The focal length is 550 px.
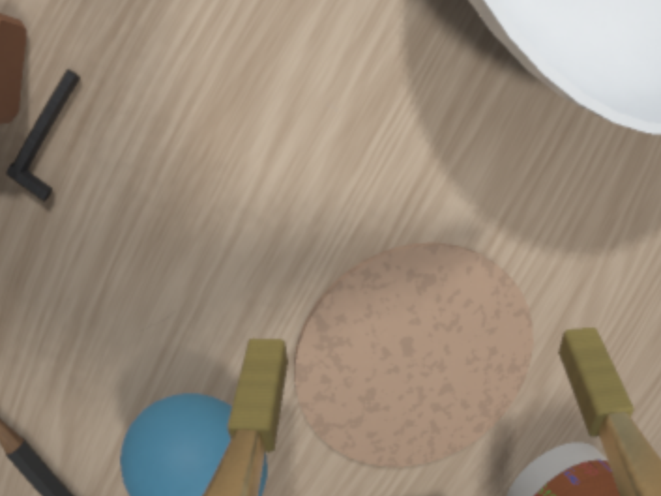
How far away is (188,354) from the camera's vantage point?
0.587 feet

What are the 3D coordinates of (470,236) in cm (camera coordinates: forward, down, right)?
(18.4, -0.3, 4.8)

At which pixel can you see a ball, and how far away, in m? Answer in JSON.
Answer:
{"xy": [175, 455], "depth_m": 0.143}

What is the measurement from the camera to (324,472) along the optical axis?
0.201 meters

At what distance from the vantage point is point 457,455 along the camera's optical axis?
8.24 inches

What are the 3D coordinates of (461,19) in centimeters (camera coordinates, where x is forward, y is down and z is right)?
(16.4, -7.4, 4.2)

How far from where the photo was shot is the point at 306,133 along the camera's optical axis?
0.544 feet

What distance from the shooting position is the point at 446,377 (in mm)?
193

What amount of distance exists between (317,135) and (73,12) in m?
0.086

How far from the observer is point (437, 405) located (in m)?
0.196

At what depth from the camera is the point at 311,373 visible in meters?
0.183

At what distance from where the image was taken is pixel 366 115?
16.7cm

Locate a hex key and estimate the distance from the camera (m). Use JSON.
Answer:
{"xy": [38, 137], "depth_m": 0.148}
